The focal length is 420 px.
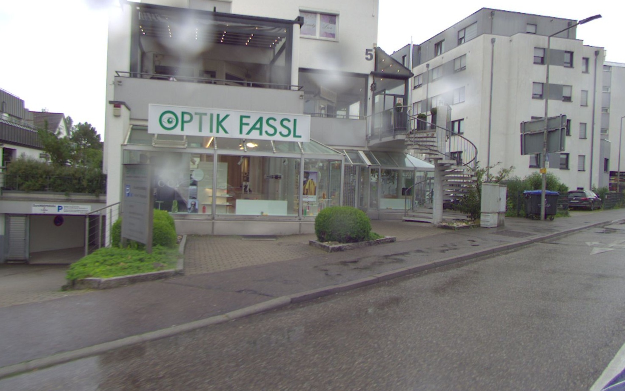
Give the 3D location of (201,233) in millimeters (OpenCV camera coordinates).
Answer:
(-3303, 1076, 12247)

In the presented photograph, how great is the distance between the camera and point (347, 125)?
19922 millimetres

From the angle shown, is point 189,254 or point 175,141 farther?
point 175,141

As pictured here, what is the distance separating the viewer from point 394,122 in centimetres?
1774

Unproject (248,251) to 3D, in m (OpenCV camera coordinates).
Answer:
(-1.34, 1.12, 8.66)

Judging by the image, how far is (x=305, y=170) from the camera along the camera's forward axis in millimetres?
15907

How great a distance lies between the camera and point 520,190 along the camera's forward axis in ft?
75.4

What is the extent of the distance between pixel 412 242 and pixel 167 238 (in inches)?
236

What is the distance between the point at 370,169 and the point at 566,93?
24.7m

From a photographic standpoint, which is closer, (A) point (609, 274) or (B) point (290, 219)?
(A) point (609, 274)

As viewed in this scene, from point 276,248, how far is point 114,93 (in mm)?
7264

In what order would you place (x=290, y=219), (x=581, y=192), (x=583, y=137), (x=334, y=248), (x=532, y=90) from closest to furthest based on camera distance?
1. (x=334, y=248)
2. (x=290, y=219)
3. (x=581, y=192)
4. (x=532, y=90)
5. (x=583, y=137)

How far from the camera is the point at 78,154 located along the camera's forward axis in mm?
22133

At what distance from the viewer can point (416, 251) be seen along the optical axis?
946cm

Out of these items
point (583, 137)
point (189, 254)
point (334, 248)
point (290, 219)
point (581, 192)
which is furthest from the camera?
point (583, 137)

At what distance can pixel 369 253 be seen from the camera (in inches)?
357

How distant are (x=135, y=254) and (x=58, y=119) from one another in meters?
68.3

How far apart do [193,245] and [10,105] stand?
42.0 m

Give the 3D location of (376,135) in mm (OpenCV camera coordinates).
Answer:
(2880, -2649, 19542)

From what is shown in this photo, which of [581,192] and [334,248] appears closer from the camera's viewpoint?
[334,248]

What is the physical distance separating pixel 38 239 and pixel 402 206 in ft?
61.8

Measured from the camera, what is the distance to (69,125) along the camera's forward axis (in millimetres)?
75114

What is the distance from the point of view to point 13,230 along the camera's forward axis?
18253 millimetres
